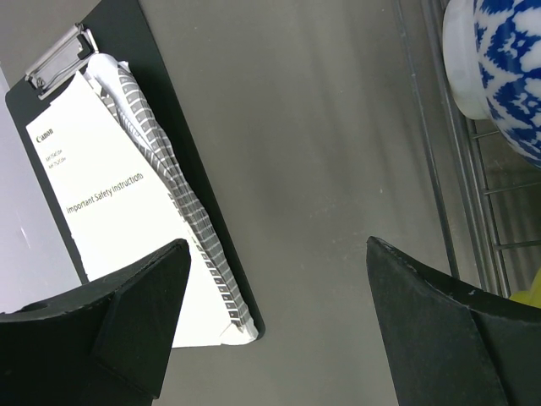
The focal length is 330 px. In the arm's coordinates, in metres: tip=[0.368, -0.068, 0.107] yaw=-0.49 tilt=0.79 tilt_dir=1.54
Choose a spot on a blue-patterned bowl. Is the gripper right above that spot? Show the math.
Blue-patterned bowl: pixel (505, 29)
Going straight down, the gripper lands at: (331, 209)
Offset right in the picture ≈ 0.076 m
Offset up in the picture ≈ 0.074 m
Picture right, in the arm's axes = (cos(yaw), sin(yaw)) = (cos(-0.49), sin(-0.49)) = (0.882, -0.471)
Picture up, in the arm's axes = (-sin(yaw), cos(yaw)) = (0.471, 0.882)
Move = offset right · picture right + offset up · picture up = 0.076 · (0.882, -0.471) + 0.074 · (0.471, 0.882) = (0.102, 0.029) m
New position = tip + move = (0.368, -0.068) + (0.102, 0.029) = (0.470, -0.039) m
Length of the move = √(0.102² + 0.029²) = 0.106 m
Lined up (within 0.02 m)? 0.106 ≥ 0.02, so no
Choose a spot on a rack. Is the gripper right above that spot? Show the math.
Rack: pixel (479, 194)
Going straight down, the gripper lands at: (331, 209)
Offset right in the picture ≈ 0.088 m
Offset up in the picture ≈ 0.015 m
Picture right, in the arm's axes = (cos(yaw), sin(yaw)) = (cos(-0.49), sin(-0.49)) = (0.882, -0.471)
Picture up, in the arm's axes = (-sin(yaw), cos(yaw)) = (0.471, 0.882)
Move = offset right · picture right + offset up · picture up = 0.088 · (0.882, -0.471) + 0.015 · (0.471, 0.882) = (0.085, -0.028) m
New position = tip + move = (0.368, -0.068) + (0.085, -0.028) = (0.453, -0.096) m
Length of the move = √(0.085² + (-0.028)²) = 0.089 m
Lined up (within 0.02 m)? 0.089 ≥ 0.02, so no
